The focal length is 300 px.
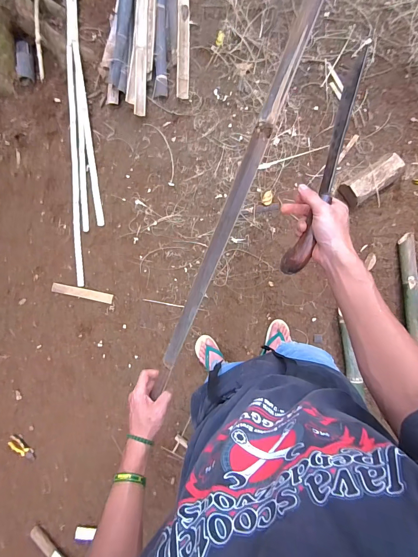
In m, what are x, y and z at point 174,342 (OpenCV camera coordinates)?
(-0.064, 0.119, 0.560)

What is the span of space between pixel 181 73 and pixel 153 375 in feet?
5.458

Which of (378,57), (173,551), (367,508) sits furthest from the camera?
(378,57)

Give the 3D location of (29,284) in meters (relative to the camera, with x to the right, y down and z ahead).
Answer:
(-0.936, 0.032, 1.579)

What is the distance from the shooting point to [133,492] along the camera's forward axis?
1.602 ft

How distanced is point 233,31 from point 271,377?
181.6 cm

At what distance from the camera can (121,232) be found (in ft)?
5.126

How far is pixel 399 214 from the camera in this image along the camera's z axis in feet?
4.949

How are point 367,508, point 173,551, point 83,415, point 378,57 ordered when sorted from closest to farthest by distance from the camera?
point 367,508
point 173,551
point 83,415
point 378,57

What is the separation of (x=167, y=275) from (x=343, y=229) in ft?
3.814

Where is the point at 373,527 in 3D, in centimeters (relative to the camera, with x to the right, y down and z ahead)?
(11.0, 16.6, 20.2)

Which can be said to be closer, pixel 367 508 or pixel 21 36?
pixel 367 508

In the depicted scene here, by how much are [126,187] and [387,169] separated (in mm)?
1293

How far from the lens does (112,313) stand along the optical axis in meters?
1.513

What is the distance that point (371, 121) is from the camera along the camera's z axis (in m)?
1.590

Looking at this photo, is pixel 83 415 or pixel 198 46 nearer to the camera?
pixel 83 415

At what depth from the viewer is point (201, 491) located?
0.317 metres

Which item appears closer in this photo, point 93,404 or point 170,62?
point 93,404

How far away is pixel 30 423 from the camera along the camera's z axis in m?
1.477

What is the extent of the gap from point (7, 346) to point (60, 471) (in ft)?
2.187

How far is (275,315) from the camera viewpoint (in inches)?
57.65

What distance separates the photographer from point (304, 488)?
248mm

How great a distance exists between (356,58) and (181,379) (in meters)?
1.923
